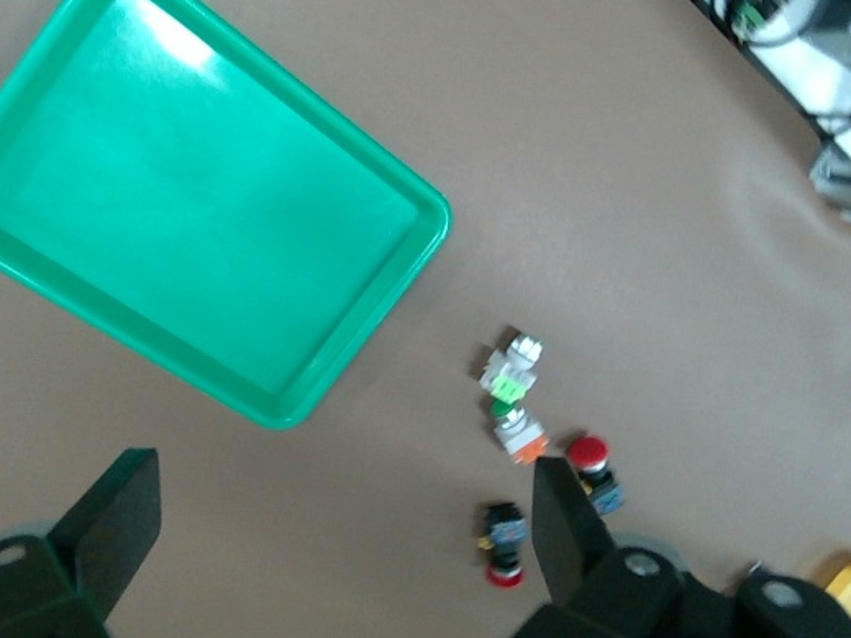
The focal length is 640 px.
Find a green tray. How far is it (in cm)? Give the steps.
Location: (186, 179)
Edges: (11, 73), (374, 330)
Size in pixels = √((374 - 11)² + (330 - 73)²) = 445 px
True size ≈ 33.7 cm
Distance from the camera = focal length · true size / size in pixels = 640 · 33.7 / 445 = 48.5 cm
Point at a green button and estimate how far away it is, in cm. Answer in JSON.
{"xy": [510, 373], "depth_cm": 59.2}
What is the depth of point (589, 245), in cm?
60.3
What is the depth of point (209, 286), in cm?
53.6
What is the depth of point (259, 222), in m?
0.531
